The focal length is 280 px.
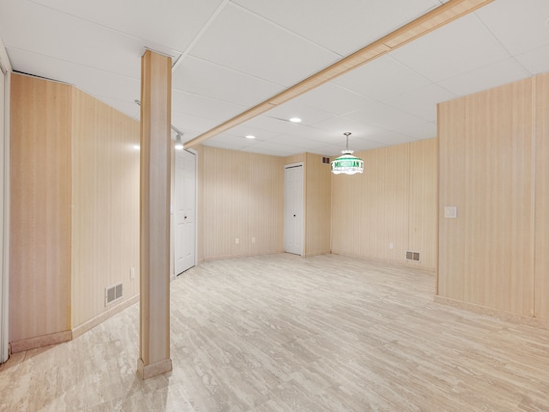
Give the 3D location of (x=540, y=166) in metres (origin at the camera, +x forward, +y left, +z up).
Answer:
(2.93, -2.92, 0.43)

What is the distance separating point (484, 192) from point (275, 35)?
3.07 m

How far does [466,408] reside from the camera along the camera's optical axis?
1784 millimetres

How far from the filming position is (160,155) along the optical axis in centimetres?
226

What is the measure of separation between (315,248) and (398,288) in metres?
3.10

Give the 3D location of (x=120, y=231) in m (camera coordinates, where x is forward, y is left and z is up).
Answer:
(3.61, 1.97, -0.32)

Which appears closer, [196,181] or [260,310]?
[260,310]

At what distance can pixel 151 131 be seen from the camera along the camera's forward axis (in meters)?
2.23

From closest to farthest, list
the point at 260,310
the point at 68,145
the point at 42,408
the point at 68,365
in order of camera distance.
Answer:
1. the point at 42,408
2. the point at 68,365
3. the point at 68,145
4. the point at 260,310

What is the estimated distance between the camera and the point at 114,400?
6.36 ft

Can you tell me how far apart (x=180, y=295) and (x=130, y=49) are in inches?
125

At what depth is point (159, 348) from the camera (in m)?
2.24

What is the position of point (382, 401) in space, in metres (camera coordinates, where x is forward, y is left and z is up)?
(1.87, -0.74, -1.34)

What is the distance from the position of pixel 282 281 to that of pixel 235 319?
5.69ft

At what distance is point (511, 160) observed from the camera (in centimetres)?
313

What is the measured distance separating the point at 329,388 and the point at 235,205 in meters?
5.34

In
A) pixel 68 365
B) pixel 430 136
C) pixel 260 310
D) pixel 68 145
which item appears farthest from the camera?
pixel 430 136

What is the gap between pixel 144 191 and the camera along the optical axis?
7.30 feet

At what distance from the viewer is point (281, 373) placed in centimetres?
221

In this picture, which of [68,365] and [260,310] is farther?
[260,310]

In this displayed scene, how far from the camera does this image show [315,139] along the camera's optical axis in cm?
572

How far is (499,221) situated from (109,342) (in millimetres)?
4493

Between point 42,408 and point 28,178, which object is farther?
point 28,178
